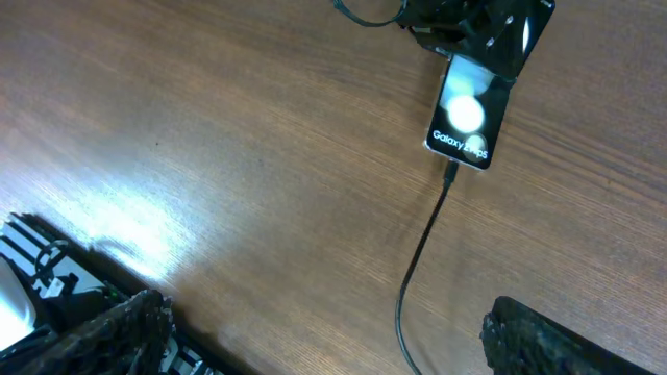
[request] Please identify which of the phone near (466, 118) and the point at (63, 173) is nearest the camera.
[reply] The phone near (466, 118).
[request] I'm trying to figure out if the charger near (450, 175) or the point at (59, 142) is closer to the camera. Which?
[reply] The charger near (450, 175).
[request] The point at (241, 352): less than 50 centimetres from camera? Reply YES or NO.
[reply] YES.
[request] Depth estimate for the point at (223, 355), please.
[reply] 35.3 centimetres.
[request] When you look at this photo, can you tell me which of the two, the point at (628, 292) or the point at (187, 109), is positioned farther away from the camera that took it?
[reply] The point at (187, 109).
[request] What depth would a depth sensor at the camera report for the point at (118, 127)?
[reply] 43.3 centimetres.
[request] Can you estimate how far the charger near (450, 175) is from the phone near (466, 118)?
[reply] 5.6 centimetres.
